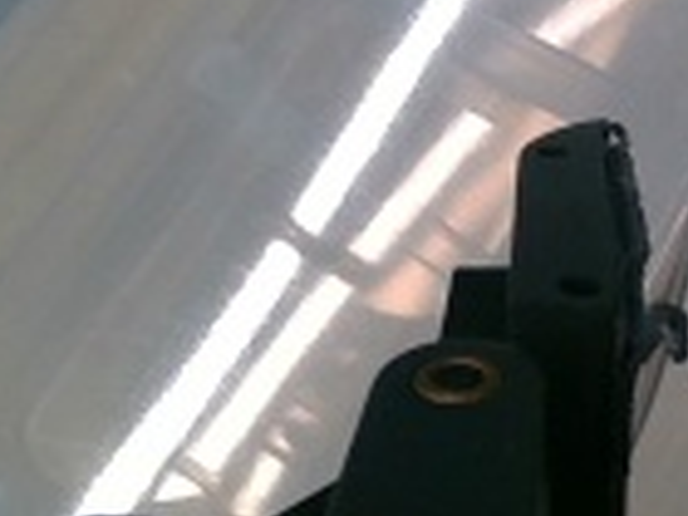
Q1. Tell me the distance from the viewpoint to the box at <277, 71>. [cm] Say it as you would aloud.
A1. thirty centimetres

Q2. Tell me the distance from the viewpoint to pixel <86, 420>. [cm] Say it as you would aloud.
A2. twenty-nine centimetres

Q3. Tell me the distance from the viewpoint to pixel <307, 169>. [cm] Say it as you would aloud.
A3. twenty-nine centimetres

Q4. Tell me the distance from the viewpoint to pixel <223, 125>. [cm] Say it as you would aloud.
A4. thirty centimetres

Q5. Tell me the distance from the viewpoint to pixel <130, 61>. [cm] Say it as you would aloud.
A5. thirty-two centimetres

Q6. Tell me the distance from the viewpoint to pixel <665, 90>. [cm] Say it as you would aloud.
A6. twenty-seven centimetres

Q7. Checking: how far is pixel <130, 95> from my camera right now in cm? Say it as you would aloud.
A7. thirty-two centimetres

